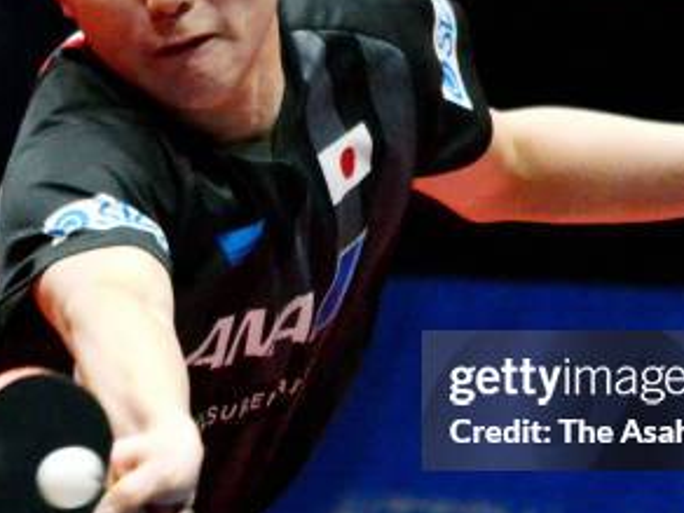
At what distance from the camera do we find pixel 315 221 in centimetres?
636

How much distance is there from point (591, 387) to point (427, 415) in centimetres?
35

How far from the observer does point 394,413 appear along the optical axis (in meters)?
9.36

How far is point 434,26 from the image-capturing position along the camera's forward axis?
6.86m

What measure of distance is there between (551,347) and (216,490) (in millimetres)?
3000

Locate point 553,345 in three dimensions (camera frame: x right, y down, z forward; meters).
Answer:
(0.39, 0.16, 9.49)

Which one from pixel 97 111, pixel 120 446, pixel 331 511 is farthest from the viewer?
pixel 331 511

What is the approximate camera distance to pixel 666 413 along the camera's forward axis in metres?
9.59

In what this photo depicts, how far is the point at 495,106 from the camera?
9.20 m

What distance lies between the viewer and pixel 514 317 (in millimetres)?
9426

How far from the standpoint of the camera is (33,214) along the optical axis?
542 centimetres

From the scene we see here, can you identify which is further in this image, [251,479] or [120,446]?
[251,479]

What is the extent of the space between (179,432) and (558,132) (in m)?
2.56

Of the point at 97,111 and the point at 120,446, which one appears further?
the point at 97,111

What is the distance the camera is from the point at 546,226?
9348 millimetres

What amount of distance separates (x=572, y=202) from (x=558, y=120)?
0.38ft

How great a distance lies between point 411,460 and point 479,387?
0.18 m

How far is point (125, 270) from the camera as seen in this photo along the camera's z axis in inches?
204

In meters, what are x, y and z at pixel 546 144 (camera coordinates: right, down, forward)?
(0.29, -0.16, 7.13)

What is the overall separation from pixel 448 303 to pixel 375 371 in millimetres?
186

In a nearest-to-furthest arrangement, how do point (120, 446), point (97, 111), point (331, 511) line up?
point (120, 446)
point (97, 111)
point (331, 511)

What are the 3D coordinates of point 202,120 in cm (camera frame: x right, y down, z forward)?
(-17, -16, 615)
